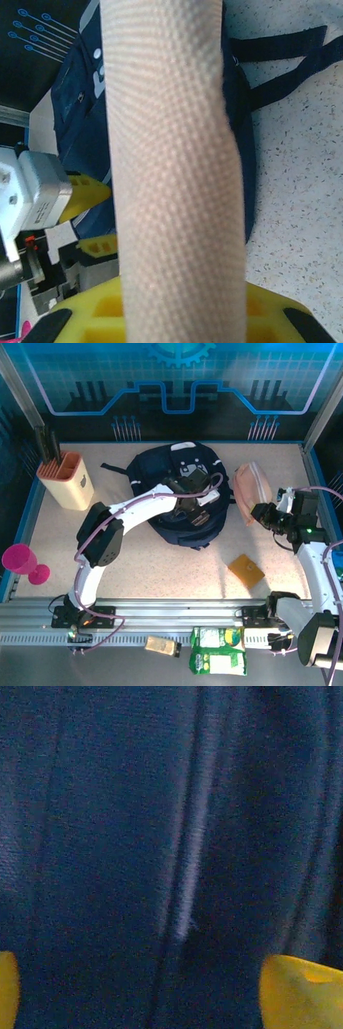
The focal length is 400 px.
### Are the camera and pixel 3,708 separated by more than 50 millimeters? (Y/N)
Y

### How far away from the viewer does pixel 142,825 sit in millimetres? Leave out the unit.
90

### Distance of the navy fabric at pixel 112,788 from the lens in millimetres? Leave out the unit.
89

